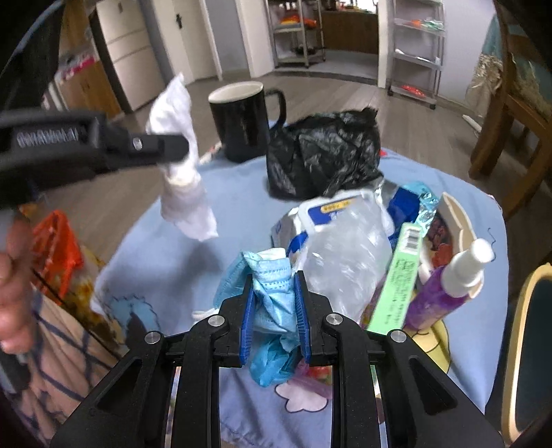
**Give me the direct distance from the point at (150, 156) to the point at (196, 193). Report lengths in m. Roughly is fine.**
Roughly 0.04 metres.

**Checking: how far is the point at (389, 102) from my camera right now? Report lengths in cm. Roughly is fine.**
Roughly 99 centimetres.

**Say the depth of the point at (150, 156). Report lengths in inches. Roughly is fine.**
Roughly 4 inches.

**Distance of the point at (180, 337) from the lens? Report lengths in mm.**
Roughly 70 millimetres.

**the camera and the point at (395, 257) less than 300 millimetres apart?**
Yep.

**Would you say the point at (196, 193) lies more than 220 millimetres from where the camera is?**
Nope.

